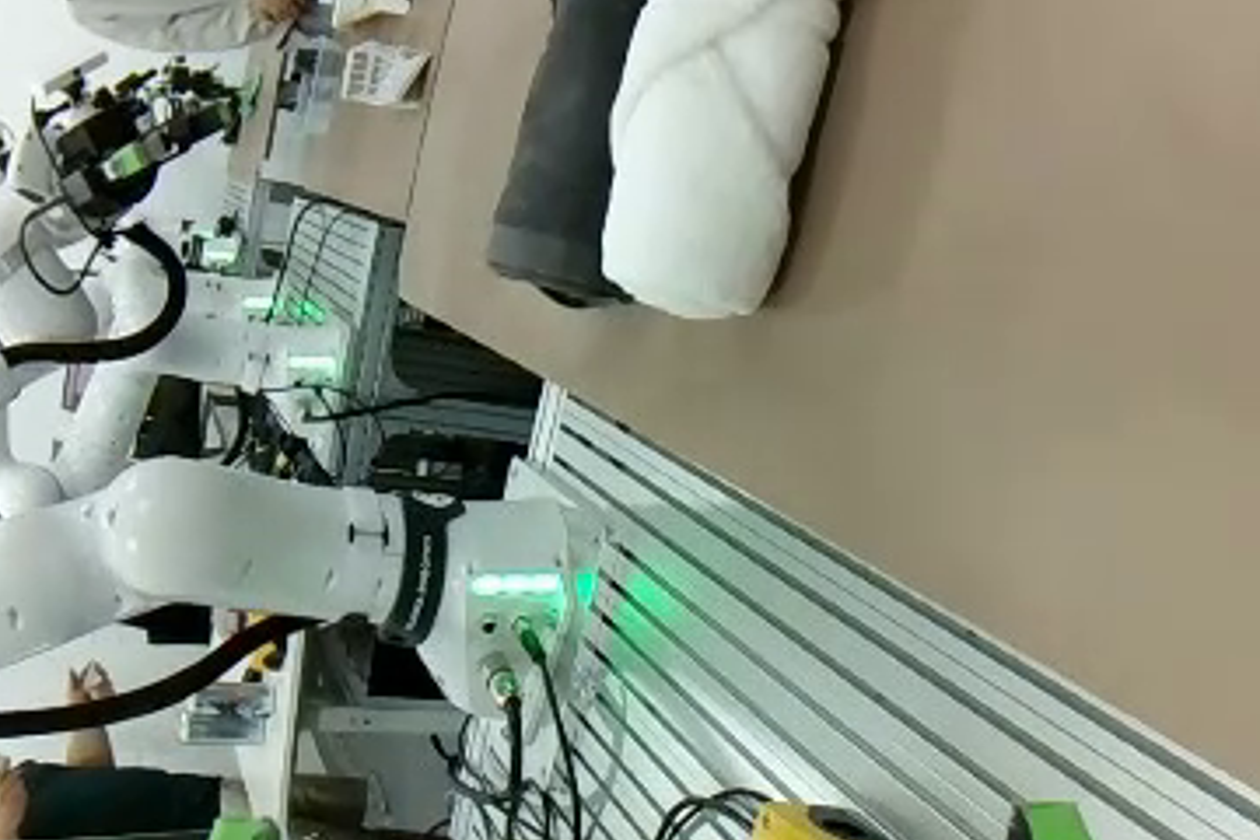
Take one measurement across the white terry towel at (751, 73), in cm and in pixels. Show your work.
True size ≈ 8.3 cm
Endpoints: (633, 44), (820, 90)
Apparent size = sqrt((820 - 633)^2 + (90 - 44)^2) = 193 px
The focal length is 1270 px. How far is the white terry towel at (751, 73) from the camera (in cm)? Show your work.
Distance = focal length * true size / apparent size = 1270 * 8.3 / 193 = 54.6 cm
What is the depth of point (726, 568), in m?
0.880
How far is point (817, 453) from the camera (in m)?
0.523
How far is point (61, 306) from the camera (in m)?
1.095
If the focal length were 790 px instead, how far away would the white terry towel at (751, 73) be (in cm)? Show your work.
Distance = focal length * true size / apparent size = 790 * 8.3 / 193 = 34.0 cm
